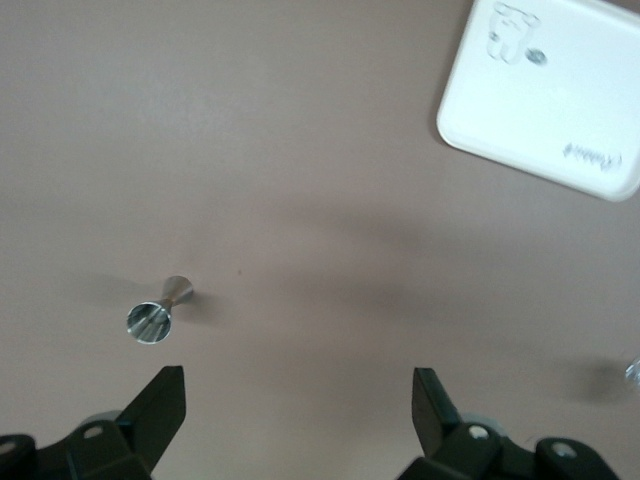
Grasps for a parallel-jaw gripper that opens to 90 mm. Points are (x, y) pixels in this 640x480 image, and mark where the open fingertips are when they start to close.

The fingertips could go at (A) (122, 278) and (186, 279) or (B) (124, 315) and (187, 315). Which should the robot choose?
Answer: B

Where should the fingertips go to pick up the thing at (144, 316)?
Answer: [[132, 296], [179, 332]]

